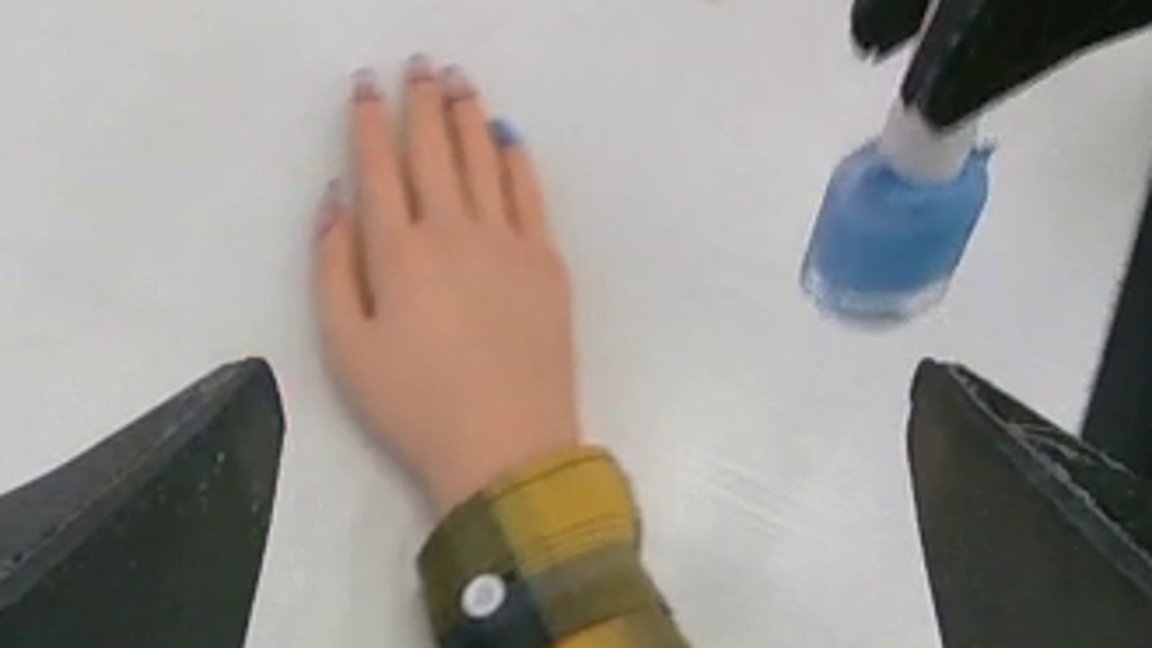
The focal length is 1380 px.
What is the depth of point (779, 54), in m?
0.563
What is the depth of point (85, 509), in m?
0.099
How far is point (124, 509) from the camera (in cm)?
10.2
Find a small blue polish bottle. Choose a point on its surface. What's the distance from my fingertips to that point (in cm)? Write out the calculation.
Where the fingertips would meet: at (591, 389), depth ≈ 14.9 cm
Small blue polish bottle: at (905, 194), depth ≈ 24.9 cm
Forward = object depth - fingertip depth = 24.9 - 14.9 = 10.0 cm
Right of the fingertips ≈ 5.6 cm
Down from the fingertips ≈ -2.4 cm
Straight-line distance = √(forward² + right² + down²) = √(10.0² + 5.6² + (-2.4)²) = 11.7 cm
